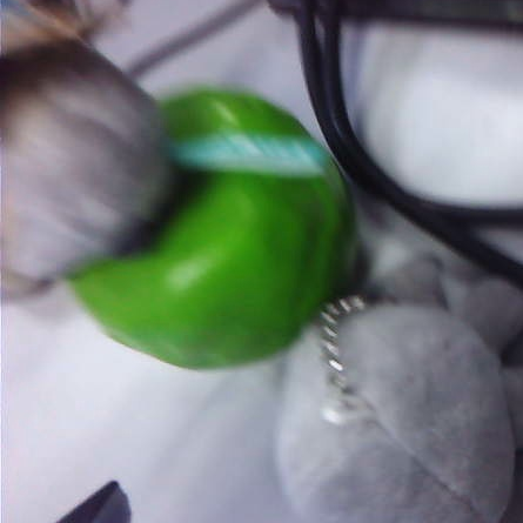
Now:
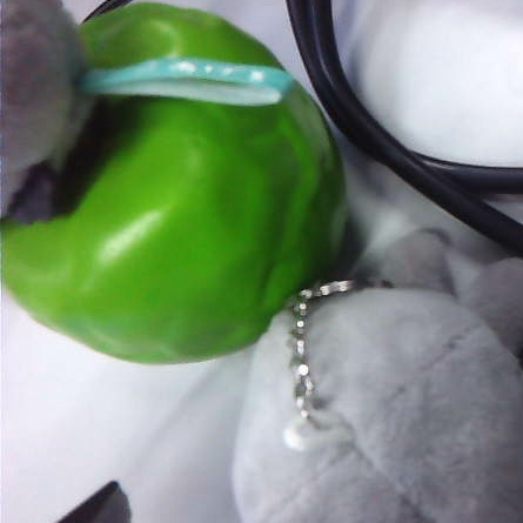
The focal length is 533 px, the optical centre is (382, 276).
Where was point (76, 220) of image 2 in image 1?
[157, 257]
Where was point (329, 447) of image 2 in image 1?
[358, 422]
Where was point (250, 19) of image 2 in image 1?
[268, 81]
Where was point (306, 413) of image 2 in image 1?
[339, 397]
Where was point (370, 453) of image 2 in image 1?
[389, 426]
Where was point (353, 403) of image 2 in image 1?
[374, 390]
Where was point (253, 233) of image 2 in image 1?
[290, 264]
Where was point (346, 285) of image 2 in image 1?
[361, 302]
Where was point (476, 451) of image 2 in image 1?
[467, 424]
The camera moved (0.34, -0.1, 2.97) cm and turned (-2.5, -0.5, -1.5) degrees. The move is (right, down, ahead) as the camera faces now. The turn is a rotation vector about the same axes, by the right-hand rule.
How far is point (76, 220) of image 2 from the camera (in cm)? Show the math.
In image 1: (157, 257)
Lens distortion: small
Without the rotation = (157, 257) rotated by (2.5, 0.5, 1.5) degrees = (163, 228)
Disparity in x = 163 − 76 = 87 px
Pixels from centre = 163 − 382 = -219 px
Depth = (focal length × move right − pixels from centre × move ahead) / disparity = (533 × 0.34 − (-219) × 2.97) / 87 = (181.22 − (-650.43)) / 87 = 831.65 / 87 = 9.6 cm
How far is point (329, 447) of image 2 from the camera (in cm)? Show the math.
In image 1: (358, 422)
Lens distortion: small
Without the rotation = (358, 422) rotated by (2.5, 0.5, 1.5) degrees = (359, 397)
Disparity in y = 397 − 447 = -50 px
Pixels from centre = 397 − 276 = 121 px
Depth = (focal length × move down − pixels from centre × move ahead) / disparity = (533 × (-0.1) − 121 × 2.97) / (-50) = (-53.3 − 359.37) / (-50) = -412.67 / (-50) = 8.3 cm
